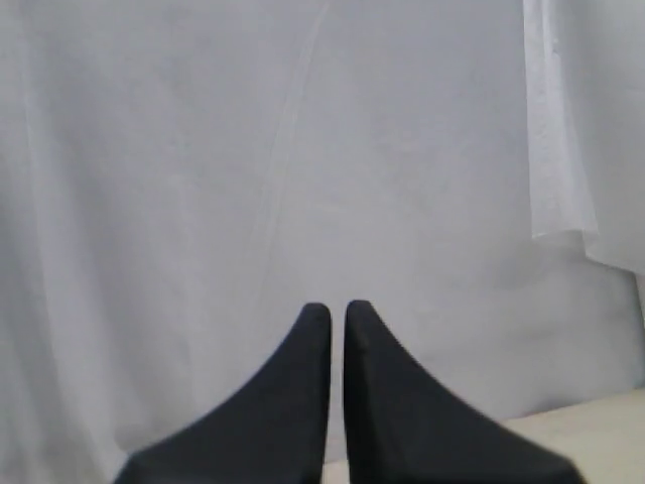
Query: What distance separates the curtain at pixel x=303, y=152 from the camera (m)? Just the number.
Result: 0.711
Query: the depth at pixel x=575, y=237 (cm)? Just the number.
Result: 72.6
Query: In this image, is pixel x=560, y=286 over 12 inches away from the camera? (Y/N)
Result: Y
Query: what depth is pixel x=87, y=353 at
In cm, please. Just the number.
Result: 71.4
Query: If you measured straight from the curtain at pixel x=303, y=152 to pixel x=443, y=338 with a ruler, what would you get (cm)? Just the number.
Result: 33.8
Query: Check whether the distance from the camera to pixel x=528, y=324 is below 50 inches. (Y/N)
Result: Y
